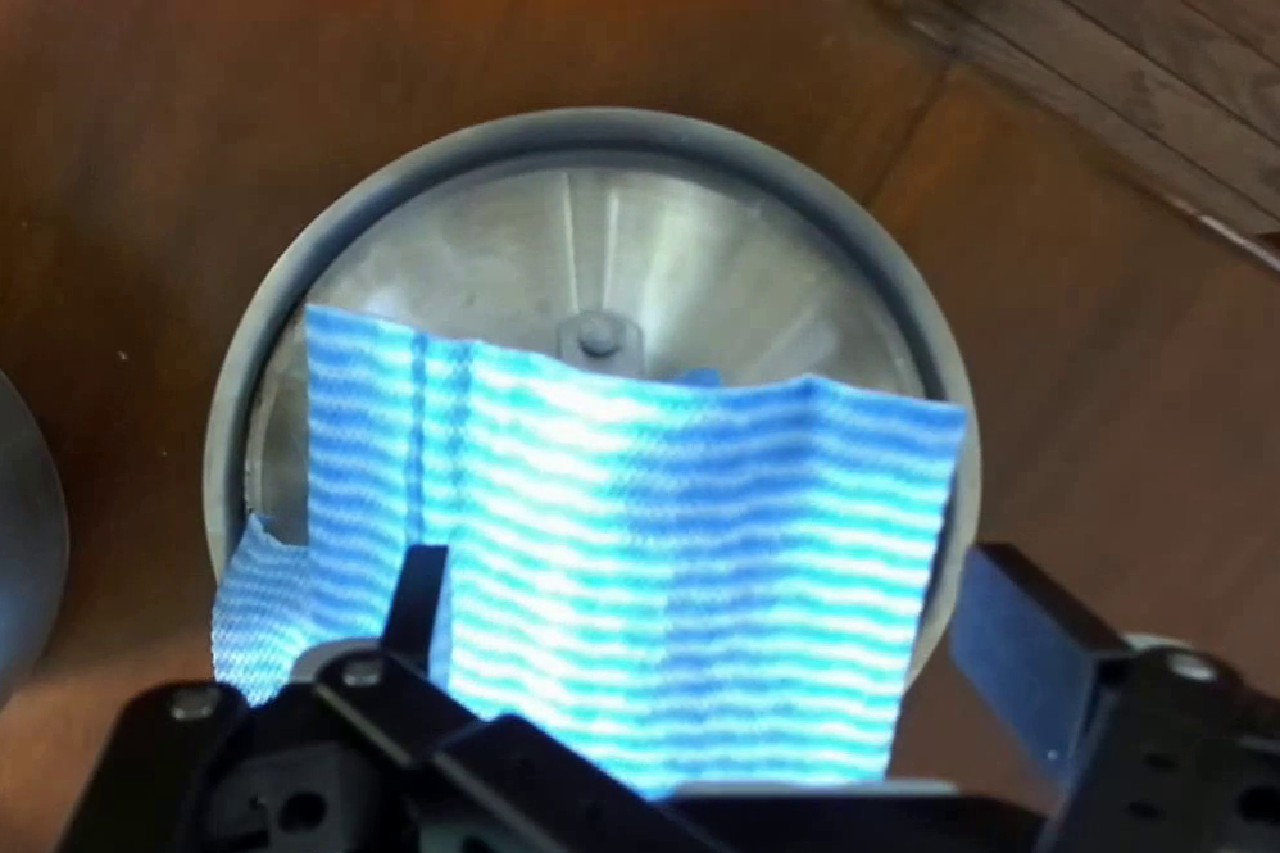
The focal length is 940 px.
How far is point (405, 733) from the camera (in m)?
0.101
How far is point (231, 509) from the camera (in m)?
0.237
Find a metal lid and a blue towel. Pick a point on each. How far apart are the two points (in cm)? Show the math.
Metal lid: pixel (607, 239), depth ≈ 22.1 cm
Blue towel: pixel (686, 527), depth ≈ 17.7 cm
Offset across the image ≈ 6.6 cm
Depth offset = 22.1 − 17.7 = 4.4 cm
Total distance = √(offset across the image² + depth offset²) = √(6.6² + 4.4²) = 7.9 cm
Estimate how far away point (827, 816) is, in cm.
9.3
